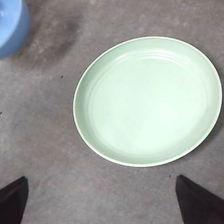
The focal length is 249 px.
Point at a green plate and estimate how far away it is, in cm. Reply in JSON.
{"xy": [147, 99], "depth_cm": 36.0}
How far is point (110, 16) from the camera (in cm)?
45.4
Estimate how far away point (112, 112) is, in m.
0.367
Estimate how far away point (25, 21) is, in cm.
39.4
